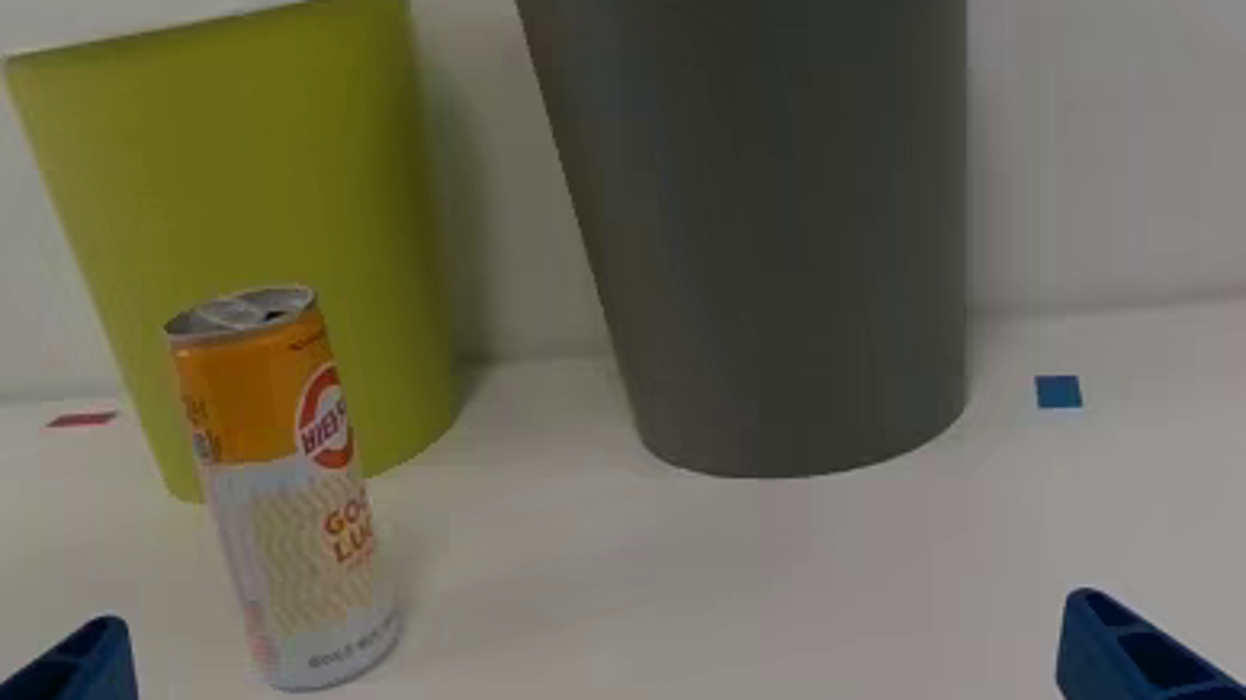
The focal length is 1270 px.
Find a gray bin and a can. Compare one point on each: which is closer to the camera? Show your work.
Gray bin: pixel (769, 197), depth ~ 49.1 cm
Can: pixel (290, 531), depth ~ 41.7 cm
Comparison: 41.7 < 49.1
Closer: can
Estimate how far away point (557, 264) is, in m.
0.73
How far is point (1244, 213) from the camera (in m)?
0.65
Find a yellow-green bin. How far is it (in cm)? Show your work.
Position in the image: (236, 210)
Edge pixels: (88, 287), (434, 218)
Size in the image = sqrt((434 - 88)**2 + (287 - 218)**2) = 353 px
Physical size ~ 16.7 cm
Depth = focal length * physical size / size in the image = 1270 * 16.7 / 353 = 60.1 cm
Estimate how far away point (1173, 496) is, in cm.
46.9
